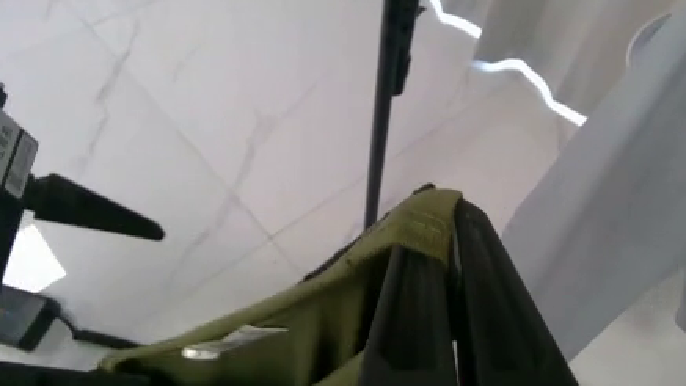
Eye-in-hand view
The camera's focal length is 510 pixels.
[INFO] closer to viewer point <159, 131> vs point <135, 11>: Point <159, 131>.
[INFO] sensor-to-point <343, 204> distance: 115.8 cm.
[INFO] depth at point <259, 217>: 113.8 cm.
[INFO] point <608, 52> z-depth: 113.5 cm.
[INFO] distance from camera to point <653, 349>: 98.1 cm.
